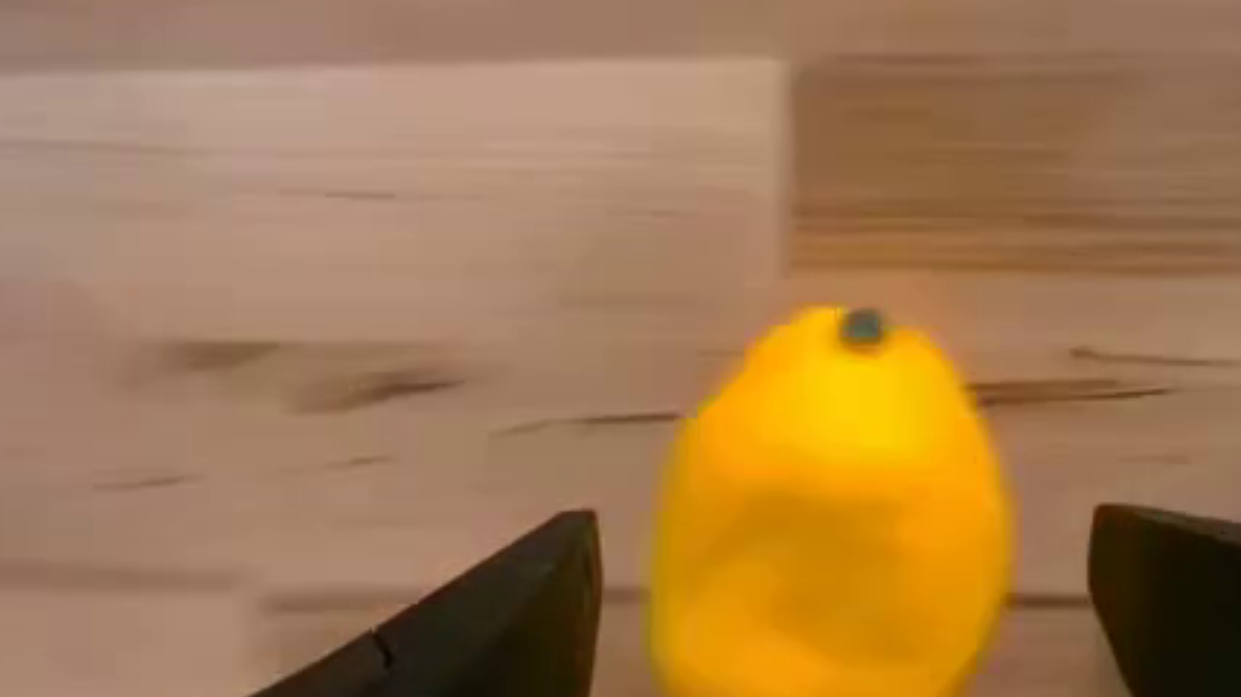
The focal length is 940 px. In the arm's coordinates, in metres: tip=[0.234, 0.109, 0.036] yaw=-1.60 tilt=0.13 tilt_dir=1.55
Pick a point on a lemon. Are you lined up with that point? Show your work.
Lemon: pixel (832, 538)
Where the gripper would land: (857, 486)
Gap right in the image ≈ -0.003 m
Gap up in the image ≈ -0.008 m
Image right, in the arm's axes = (cos(yaw), sin(yaw)) = (cos(-1.60), sin(-1.60)) = (-0.029, -1.000)
Image up, in the arm's axes = (-sin(yaw), cos(yaw)) = (1.000, -0.029)
Move = gap right · image right + gap up · image up = -0.003 · (-0.029, -1.000) + (-0.008) · (1.000, -0.029) = (-0.008, 0.003) m
Target = tip + move = (0.234, 0.109) + (-0.008, 0.003) = (0.226, 0.112) m
Length of the move = √((-0.008)² + 0.003²) = 0.009 m
Lined up (within 0.02 m)? 0.009 < 0.02, so yes
